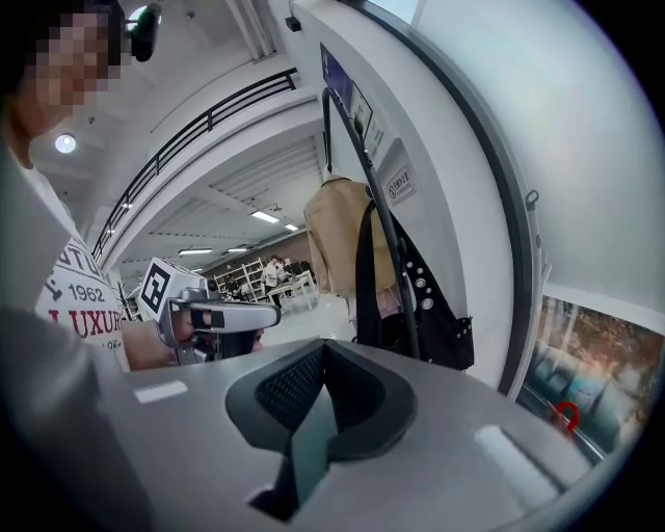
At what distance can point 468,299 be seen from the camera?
0.381 meters

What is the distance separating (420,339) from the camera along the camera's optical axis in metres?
0.373

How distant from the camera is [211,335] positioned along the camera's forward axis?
0.173m

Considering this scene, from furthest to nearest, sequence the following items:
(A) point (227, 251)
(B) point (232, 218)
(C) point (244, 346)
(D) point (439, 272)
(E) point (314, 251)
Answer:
(A) point (227, 251) > (B) point (232, 218) > (E) point (314, 251) > (D) point (439, 272) > (C) point (244, 346)

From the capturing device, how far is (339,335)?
222.8 centimetres

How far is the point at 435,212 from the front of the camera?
42.4cm

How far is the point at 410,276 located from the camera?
37.4cm

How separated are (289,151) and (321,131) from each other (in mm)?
767

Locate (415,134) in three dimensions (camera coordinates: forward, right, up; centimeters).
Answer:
(34.8, 24.8, 38.0)

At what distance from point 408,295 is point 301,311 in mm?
4033

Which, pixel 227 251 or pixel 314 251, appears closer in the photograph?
pixel 314 251

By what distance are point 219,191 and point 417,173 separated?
304.7cm

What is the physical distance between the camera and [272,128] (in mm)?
1326

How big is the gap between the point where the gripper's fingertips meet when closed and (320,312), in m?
3.596

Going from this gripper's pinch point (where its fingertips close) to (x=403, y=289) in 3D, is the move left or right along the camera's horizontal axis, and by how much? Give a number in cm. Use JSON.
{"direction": "right", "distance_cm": 17.7}

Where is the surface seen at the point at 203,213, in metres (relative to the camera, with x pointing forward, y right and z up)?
(2.714, -2.690, 1.080)

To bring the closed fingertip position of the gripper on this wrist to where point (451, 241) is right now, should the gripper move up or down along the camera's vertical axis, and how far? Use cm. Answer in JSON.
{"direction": "up", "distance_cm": 12.0}

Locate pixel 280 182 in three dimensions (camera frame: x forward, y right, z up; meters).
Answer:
(2.877, -1.008, 1.655)

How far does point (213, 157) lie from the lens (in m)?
1.391

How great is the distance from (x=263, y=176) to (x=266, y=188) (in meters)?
0.494

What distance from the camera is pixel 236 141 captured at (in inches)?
53.42

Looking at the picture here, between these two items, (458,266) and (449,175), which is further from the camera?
(458,266)

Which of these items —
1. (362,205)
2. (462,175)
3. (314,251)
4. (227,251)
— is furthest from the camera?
(227,251)

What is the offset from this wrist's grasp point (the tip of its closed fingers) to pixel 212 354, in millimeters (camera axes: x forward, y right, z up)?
(56, -149, -67)

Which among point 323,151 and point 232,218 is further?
point 232,218

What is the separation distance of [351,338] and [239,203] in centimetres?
334.8

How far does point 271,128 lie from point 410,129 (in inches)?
66.48
